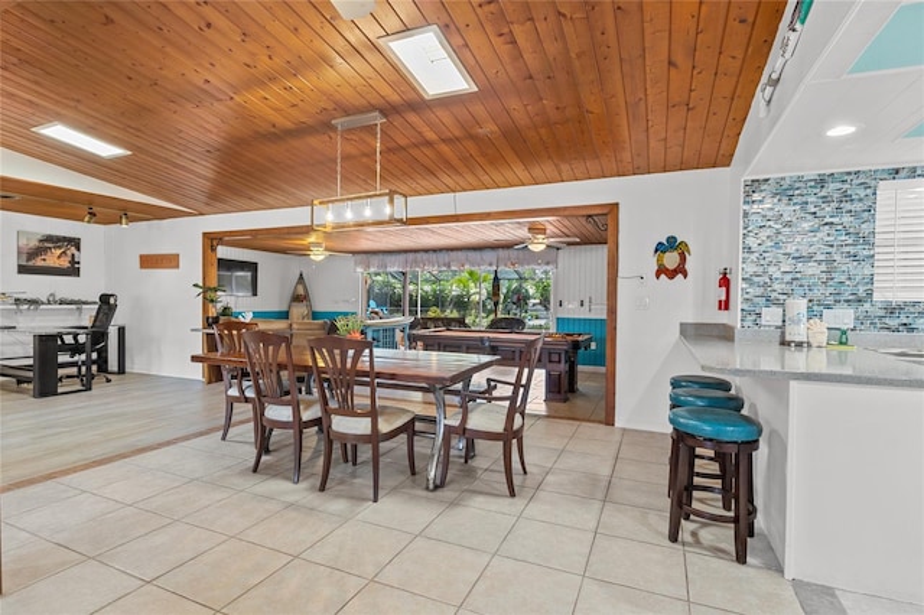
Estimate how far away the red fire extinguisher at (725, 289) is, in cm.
376.4
